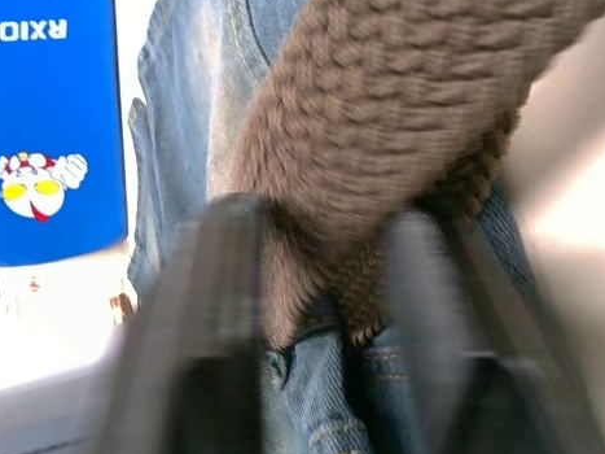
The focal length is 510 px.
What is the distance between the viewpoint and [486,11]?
0.062 m

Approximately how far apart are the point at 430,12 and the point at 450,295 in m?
0.036

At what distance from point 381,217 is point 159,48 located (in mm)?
291

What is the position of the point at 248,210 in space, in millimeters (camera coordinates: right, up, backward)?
(-9, 3, -82)

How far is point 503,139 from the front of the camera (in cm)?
7.9

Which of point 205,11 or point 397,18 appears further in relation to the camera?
point 205,11

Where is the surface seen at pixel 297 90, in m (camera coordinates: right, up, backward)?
(-0.001, 0.021, -0.077)

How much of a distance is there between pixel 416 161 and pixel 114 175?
26.24 inches

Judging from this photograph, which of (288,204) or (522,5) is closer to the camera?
(522,5)

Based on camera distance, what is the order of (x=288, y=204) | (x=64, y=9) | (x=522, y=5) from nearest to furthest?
(x=522, y=5), (x=288, y=204), (x=64, y=9)

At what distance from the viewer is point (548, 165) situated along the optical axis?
0.322 feet

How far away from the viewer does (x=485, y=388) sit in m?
0.062

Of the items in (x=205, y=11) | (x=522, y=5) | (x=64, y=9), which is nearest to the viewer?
(x=522, y=5)

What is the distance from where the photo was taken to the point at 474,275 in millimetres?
69

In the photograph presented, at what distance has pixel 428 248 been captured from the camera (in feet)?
0.239

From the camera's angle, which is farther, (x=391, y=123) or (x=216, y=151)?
(x=216, y=151)

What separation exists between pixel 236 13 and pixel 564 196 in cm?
15.7

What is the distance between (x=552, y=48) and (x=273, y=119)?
0.138ft

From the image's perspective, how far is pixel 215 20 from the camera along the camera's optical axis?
0.747 feet

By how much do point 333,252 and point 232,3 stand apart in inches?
6.03

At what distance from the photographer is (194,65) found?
0.277 metres

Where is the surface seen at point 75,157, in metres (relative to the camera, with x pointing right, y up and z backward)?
(-0.293, 0.090, -0.642)

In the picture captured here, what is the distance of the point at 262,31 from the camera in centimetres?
19.5
